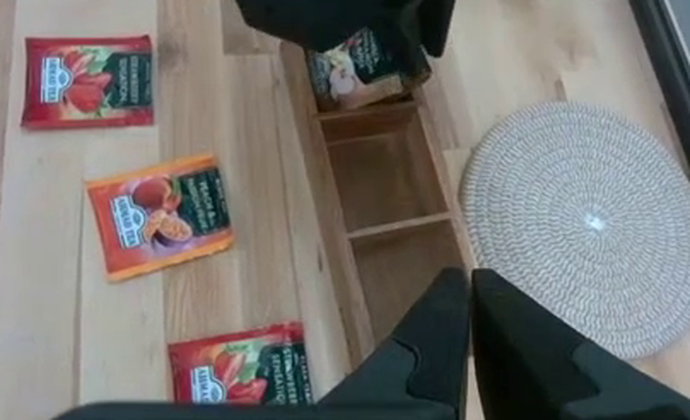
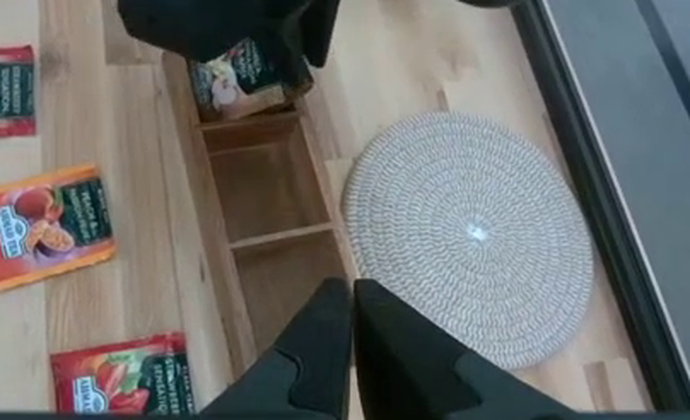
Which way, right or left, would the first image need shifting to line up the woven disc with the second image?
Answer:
left
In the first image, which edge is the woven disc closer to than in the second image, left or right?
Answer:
right
